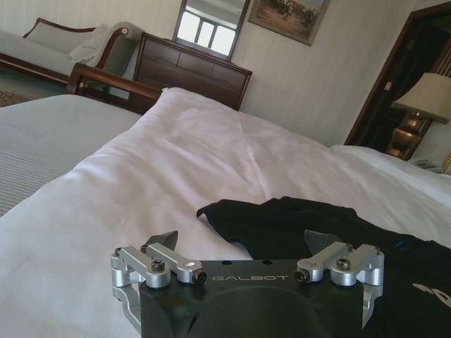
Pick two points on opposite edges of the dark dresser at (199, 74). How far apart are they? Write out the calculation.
Actual size ≈ 111.7 cm
Edges: (138, 56), (245, 88)
Apparent size = √((245 − 138)² + (88 − 56)²) = 112 px
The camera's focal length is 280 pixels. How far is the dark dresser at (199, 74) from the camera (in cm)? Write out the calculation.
Distance = focal length × actual size / apparent size = 280 × 111.7 / 112 = 279.2 cm
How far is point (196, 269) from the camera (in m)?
0.13
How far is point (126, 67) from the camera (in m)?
3.03
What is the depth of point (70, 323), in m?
0.18
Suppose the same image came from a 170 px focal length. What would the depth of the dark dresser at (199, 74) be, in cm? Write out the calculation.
Distance = focal length × actual size / apparent size = 170 × 111.7 / 112 = 169.5 cm
